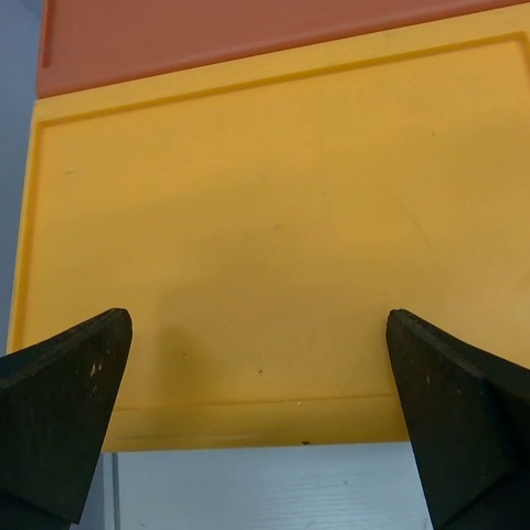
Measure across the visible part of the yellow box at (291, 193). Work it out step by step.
Physical size ≈ 16.1 cm
Edges: (264, 56), (340, 441)
Size in the image = sqrt((340 - 264)^2 + (441 - 56)^2) = 392 px
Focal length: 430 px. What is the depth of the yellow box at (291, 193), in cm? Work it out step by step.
Depth = focal length * physical size / size in the image = 430 * 16.1 / 392 = 17.7 cm
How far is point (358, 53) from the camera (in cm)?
18.1
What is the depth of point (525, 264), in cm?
14.8
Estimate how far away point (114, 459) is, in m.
0.400
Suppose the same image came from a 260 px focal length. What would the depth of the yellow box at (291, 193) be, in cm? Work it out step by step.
Depth = focal length * physical size / size in the image = 260 * 16.1 / 392 = 10.7 cm
